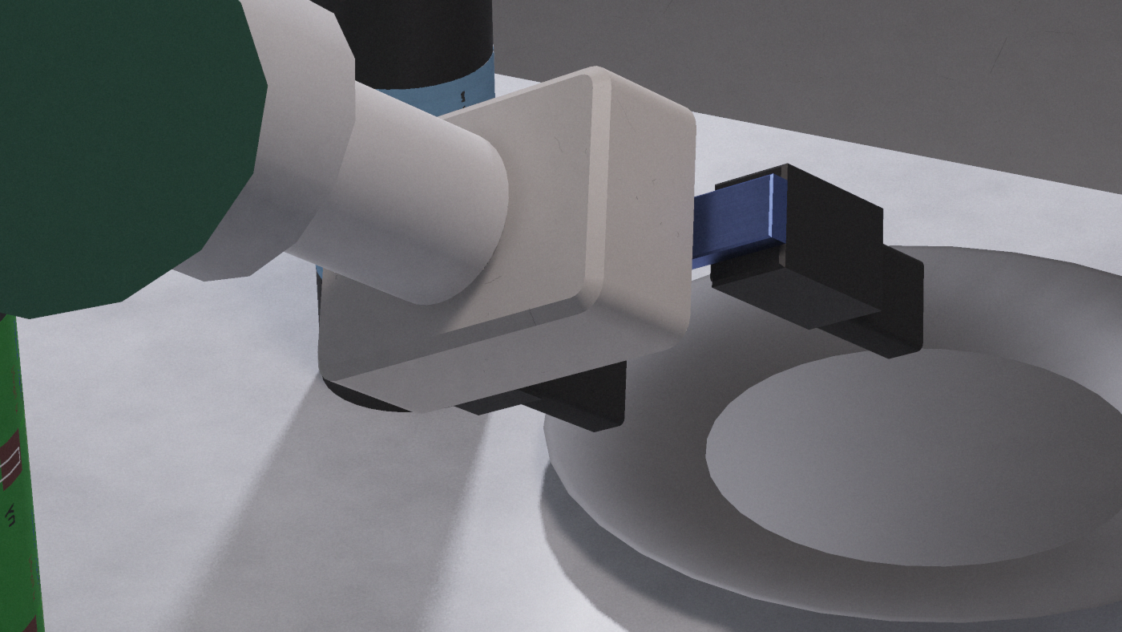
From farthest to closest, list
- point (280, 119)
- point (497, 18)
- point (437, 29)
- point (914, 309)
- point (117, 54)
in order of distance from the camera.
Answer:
point (497, 18) → point (437, 29) → point (914, 309) → point (280, 119) → point (117, 54)

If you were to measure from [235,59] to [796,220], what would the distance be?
165mm

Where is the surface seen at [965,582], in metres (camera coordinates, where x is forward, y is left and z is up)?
(1.213, -0.119, -0.079)

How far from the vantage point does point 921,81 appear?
10.740 feet

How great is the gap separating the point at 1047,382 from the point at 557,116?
0.44 metres

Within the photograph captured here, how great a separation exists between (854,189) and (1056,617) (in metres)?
0.29

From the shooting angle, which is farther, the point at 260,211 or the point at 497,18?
the point at 497,18

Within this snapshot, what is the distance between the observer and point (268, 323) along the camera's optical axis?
4.552 ft

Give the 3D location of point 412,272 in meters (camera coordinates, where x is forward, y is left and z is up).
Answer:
(0.917, 0.033, 0.010)

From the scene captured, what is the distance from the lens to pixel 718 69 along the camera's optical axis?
10.831 ft

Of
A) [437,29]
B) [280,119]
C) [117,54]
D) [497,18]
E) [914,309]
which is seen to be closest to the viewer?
[117,54]

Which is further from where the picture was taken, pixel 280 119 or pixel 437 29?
pixel 437 29

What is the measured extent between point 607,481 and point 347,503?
0.08 m

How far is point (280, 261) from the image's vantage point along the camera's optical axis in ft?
4.68

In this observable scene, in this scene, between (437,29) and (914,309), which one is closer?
(914,309)

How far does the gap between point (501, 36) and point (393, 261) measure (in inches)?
97.00

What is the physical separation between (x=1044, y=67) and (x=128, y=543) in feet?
6.93

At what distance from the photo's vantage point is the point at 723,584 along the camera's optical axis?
1.20m

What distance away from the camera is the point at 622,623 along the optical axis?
3.990 feet

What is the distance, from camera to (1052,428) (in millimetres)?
1306

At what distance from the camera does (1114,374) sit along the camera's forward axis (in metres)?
1.33

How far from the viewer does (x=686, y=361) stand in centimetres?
133.6

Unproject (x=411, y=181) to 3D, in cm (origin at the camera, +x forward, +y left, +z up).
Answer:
(90.4, 3.3, 3.0)
